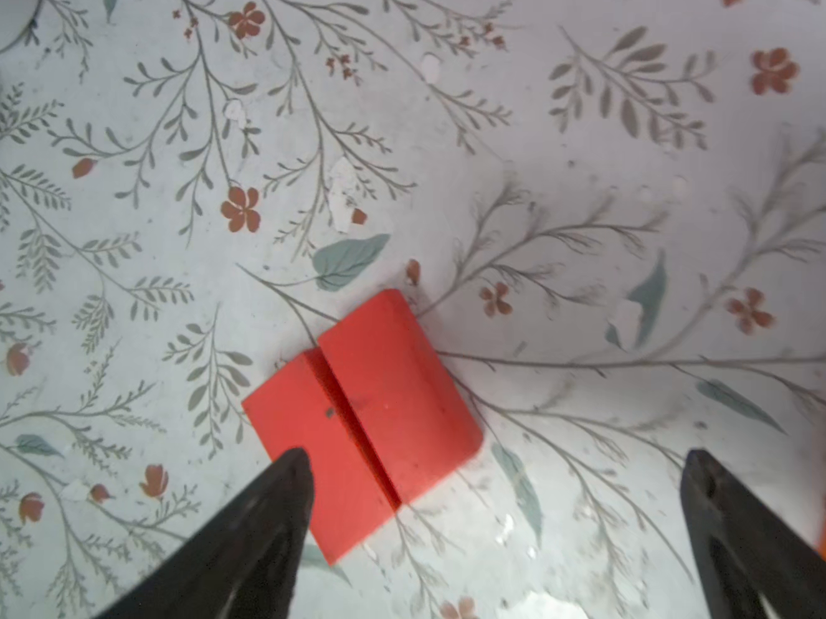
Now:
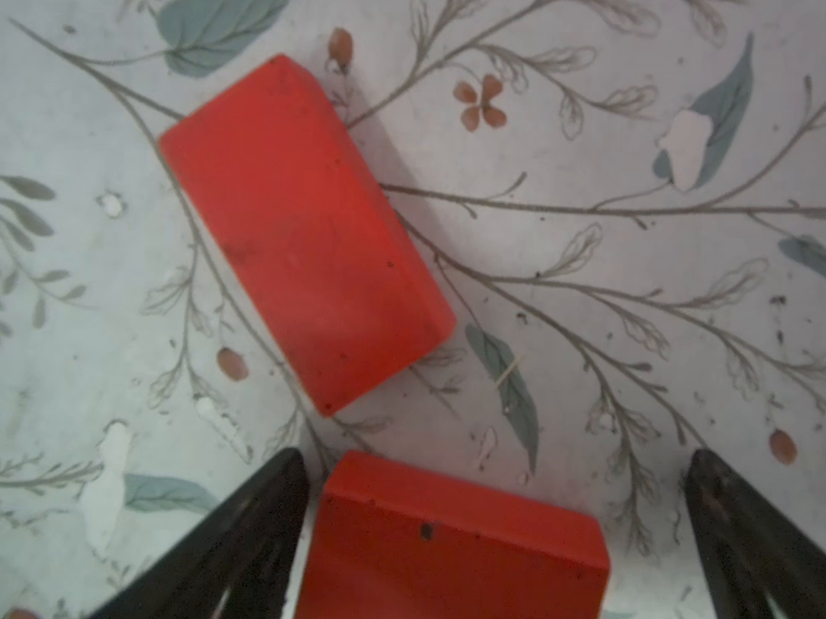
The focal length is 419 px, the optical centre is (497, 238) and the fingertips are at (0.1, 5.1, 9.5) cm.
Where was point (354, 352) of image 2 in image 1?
[422, 462]
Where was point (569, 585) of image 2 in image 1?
out of view
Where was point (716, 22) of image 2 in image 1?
[638, 244]
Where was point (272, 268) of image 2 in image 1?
[376, 411]
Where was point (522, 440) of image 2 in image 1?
[531, 524]
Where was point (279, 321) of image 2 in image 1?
[379, 443]
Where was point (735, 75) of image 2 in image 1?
[654, 275]
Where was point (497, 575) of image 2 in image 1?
out of view
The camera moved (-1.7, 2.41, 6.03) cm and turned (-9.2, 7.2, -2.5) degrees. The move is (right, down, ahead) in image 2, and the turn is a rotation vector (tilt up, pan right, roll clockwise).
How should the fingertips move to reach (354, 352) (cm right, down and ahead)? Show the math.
Match in image 1: (422, 462)
Lens distortion: small, but non-square pixels can throw off triangulation
Depth by eye ≈ 8.1 cm
Right of the camera = (x − centre x) × depth / focal length = (354 − 497) × 8.1 / 419 = -2.8 cm
Down from the camera = (y − centre y) × depth / focal length = (352 − 238) × 8.1 / 419 = 2.2 cm
Offset = (right, down, depth) − fingertips = (-2.8, 2.2, 8.1) − (0.1, 5.1, 9.5) = (-2.9, -2.9, -1.4) cm
Between the fingers? no
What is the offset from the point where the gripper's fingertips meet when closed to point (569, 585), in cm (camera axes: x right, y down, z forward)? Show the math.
Match in image 1: out of view, so can't triangulate
Depth by eye ≈ 8.6 cm
Right of the camera ≈ 1.5 cm
Down from the camera ≈ 6.7 cm
Offset = (right, down, depth) − fingertips = (1.5, 6.7, 8.6) − (0.1, 5.1, 9.5) = (1.4, 1.6, -0.9) cm
Between the fingers? maybe
